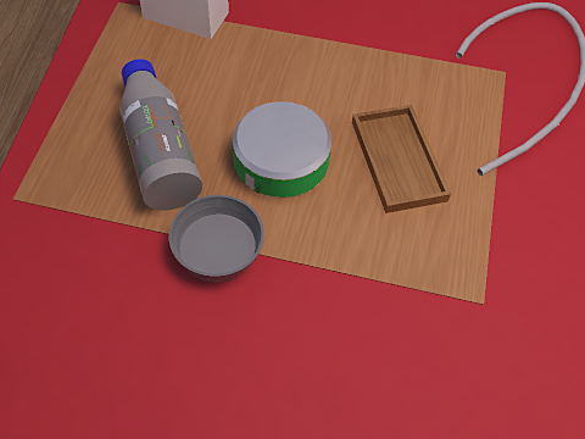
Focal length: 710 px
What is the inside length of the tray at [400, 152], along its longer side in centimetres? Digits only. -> 9.5
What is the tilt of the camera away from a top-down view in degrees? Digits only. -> 33
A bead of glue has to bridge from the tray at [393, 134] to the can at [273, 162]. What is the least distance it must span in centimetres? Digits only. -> 3.1
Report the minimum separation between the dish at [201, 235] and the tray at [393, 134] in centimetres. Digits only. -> 10.8
